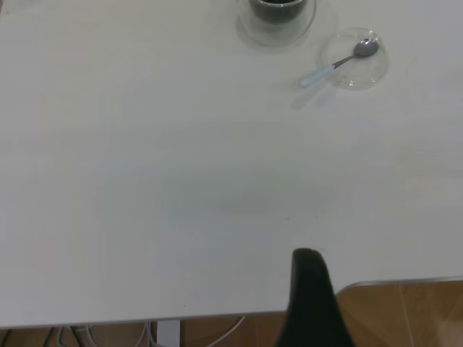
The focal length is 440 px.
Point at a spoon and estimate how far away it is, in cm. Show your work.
Location: (367, 47)
Endpoints: (300, 82), (377, 42)
Span in the image = sqrt((377 - 300)^2 + (82 - 42)^2) = 87 px
Actual span ≈ 11.8 cm
Depth = focal length * actual span / span in the image = 440 * 11.8 / 87 = 59.7 cm
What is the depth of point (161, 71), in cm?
57.6
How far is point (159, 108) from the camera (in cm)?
55.2
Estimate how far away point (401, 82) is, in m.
0.559
